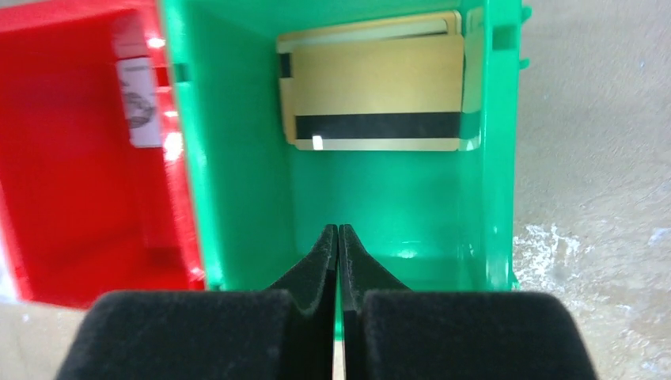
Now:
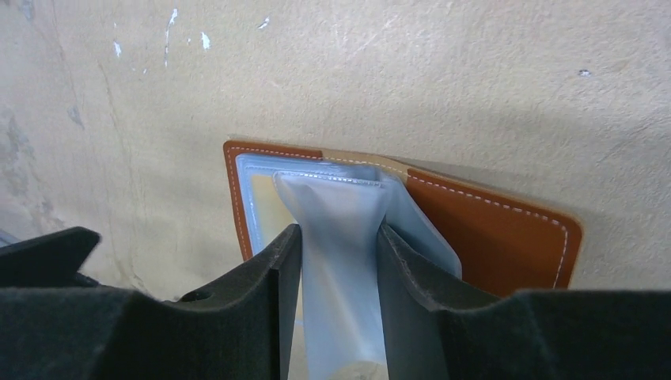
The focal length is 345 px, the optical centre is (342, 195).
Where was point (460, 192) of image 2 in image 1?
out of view
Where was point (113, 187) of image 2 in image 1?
out of view
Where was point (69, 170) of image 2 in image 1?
out of view
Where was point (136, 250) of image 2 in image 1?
out of view
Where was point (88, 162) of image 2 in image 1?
out of view
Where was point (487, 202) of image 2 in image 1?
out of view
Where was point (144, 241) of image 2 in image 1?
out of view
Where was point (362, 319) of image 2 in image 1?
out of view
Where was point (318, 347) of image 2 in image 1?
out of view
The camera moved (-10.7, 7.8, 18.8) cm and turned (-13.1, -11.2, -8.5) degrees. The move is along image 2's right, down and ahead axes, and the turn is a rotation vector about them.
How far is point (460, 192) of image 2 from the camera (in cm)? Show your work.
Match in image 1: out of view, so can't triangulate
Estimated depth ≈ 12.6 cm
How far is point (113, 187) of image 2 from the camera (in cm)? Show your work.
Match in image 1: out of view, so can't triangulate
Estimated depth ≈ 25.8 cm
